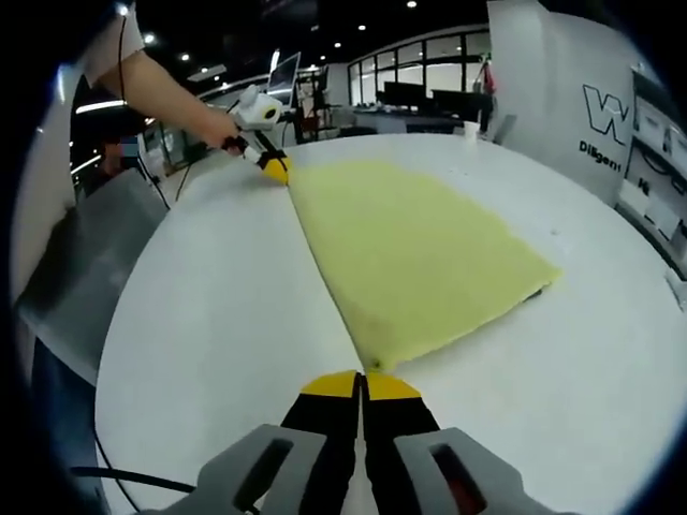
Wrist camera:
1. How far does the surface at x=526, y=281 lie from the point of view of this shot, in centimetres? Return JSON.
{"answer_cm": 15.9}
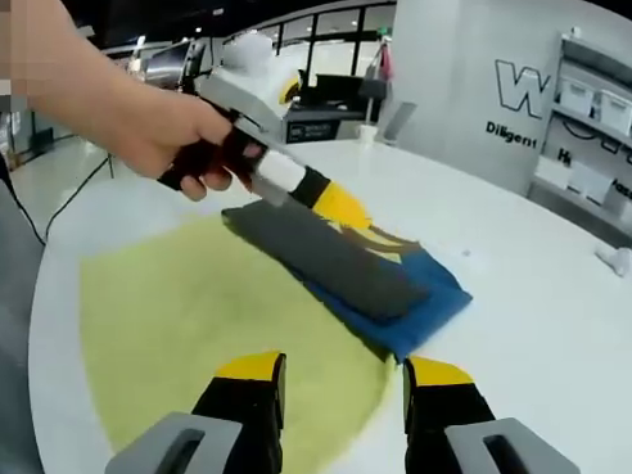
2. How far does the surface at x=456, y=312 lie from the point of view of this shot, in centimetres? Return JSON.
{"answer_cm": 27.1}
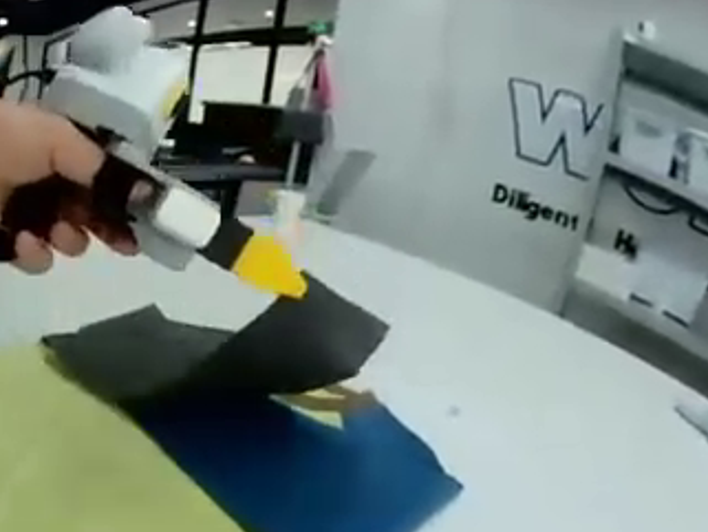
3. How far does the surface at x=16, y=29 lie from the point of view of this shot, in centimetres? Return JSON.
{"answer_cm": 453.6}
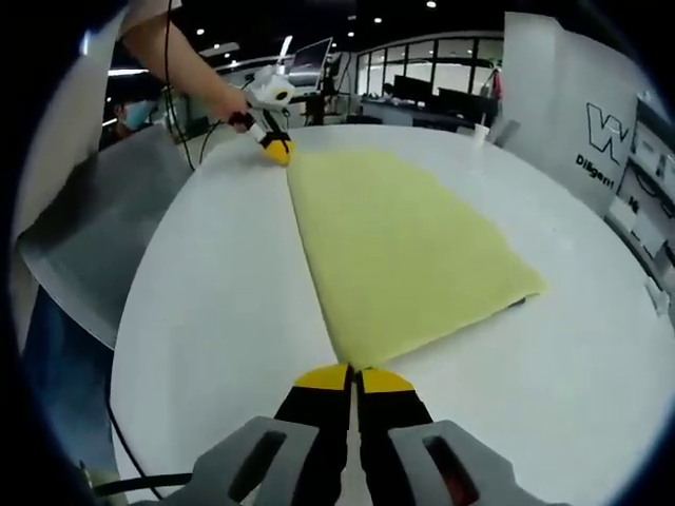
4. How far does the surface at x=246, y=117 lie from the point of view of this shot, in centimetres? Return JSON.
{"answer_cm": 32.1}
